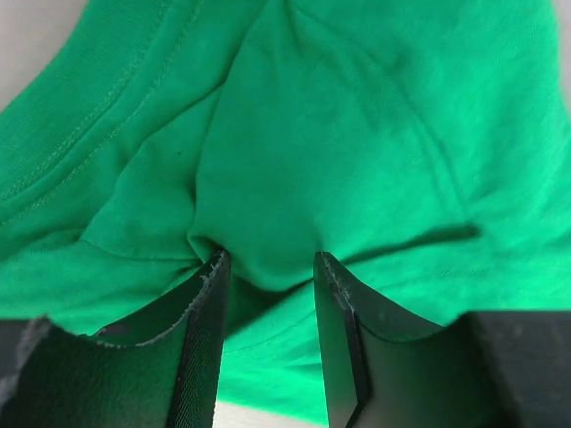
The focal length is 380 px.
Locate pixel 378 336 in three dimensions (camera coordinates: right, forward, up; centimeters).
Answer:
(1.6, 6.7, -2.1)

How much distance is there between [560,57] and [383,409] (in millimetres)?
161

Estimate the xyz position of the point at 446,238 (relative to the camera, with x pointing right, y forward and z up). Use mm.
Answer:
(72, 171, -11)

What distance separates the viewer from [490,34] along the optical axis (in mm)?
133

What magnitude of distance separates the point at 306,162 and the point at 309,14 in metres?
0.049

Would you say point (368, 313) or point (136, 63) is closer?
point (368, 313)

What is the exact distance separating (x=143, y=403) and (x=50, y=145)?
0.092 m

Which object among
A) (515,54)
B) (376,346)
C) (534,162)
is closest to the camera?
(376,346)

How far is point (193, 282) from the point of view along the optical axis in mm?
109

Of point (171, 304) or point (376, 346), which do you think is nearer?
point (376, 346)

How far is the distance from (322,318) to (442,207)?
7.8cm

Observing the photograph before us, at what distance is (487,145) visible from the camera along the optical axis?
154 millimetres

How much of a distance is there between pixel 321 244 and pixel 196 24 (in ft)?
0.298

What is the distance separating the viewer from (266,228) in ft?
0.481

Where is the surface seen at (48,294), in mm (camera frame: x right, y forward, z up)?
(-88, 140, -30)

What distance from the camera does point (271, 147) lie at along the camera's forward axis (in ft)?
0.439

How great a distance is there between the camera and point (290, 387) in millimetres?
202

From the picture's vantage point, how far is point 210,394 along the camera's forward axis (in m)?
0.103

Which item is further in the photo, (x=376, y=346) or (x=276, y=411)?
(x=276, y=411)

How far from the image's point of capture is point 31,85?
106 mm

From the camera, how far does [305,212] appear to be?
14.8 cm

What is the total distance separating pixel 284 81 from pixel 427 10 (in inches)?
2.08

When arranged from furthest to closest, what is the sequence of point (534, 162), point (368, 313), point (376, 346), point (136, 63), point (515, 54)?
point (534, 162), point (515, 54), point (136, 63), point (368, 313), point (376, 346)
